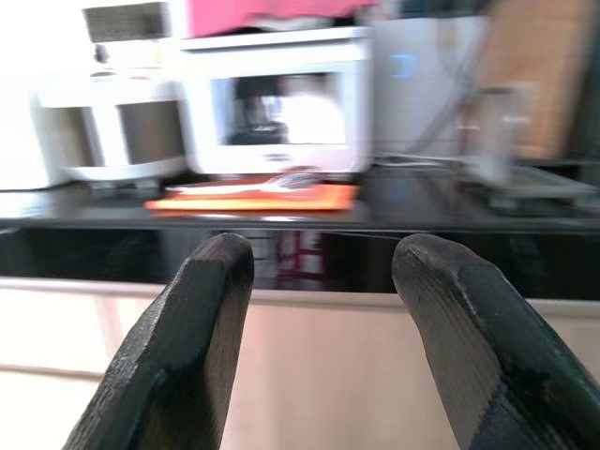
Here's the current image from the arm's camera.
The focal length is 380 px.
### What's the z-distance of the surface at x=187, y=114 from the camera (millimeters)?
669 millimeters

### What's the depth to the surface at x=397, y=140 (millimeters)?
838 millimeters

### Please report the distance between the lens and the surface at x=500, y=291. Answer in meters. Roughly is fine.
0.07 meters

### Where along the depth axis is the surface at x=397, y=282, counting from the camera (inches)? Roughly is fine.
4 inches

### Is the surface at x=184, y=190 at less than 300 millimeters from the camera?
No

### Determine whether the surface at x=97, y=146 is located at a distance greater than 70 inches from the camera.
No

